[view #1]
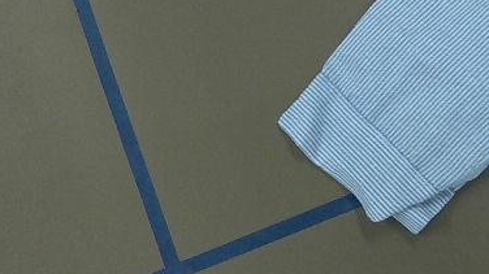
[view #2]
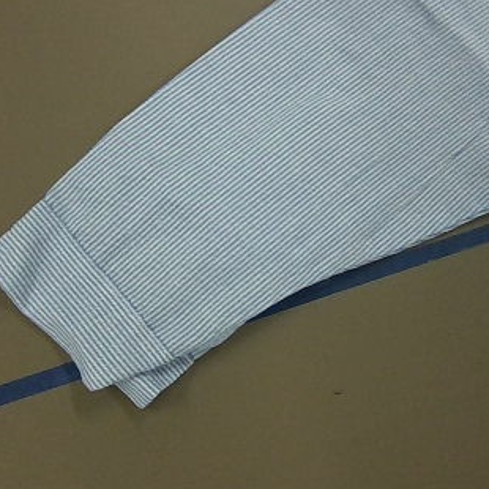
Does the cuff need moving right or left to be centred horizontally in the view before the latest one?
left

